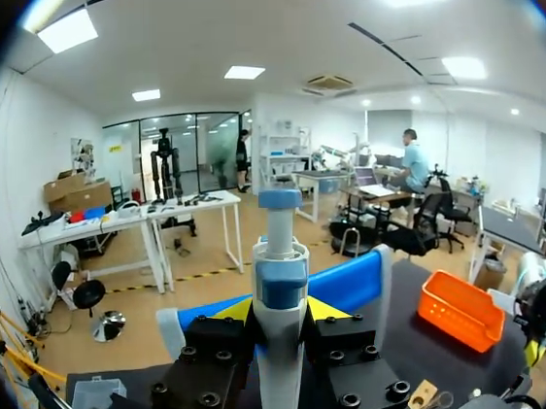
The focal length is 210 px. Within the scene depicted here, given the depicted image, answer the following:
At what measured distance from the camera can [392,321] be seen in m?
0.407

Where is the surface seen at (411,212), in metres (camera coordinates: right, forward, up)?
(1.741, 2.187, -0.064)

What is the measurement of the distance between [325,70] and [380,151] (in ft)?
11.072

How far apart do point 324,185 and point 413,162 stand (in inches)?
116.42

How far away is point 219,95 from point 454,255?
18.603ft

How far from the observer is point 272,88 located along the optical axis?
4200mm

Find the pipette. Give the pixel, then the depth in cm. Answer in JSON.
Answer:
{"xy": [280, 320], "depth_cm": 8.3}

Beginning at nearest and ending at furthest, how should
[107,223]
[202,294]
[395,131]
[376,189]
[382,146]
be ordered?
[107,223]
[202,294]
[376,189]
[395,131]
[382,146]

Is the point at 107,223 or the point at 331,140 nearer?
the point at 107,223

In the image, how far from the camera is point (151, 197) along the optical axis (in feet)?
16.006

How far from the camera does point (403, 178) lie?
211.1cm

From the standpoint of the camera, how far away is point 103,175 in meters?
4.042

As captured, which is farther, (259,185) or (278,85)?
(259,185)

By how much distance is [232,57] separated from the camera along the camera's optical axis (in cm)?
250.7

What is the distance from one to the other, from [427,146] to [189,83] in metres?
5.566

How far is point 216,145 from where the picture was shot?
5.484 metres

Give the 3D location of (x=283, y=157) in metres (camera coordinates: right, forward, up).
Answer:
(0.231, 4.670, 1.074)

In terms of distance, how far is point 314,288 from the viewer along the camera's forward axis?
0.204 meters
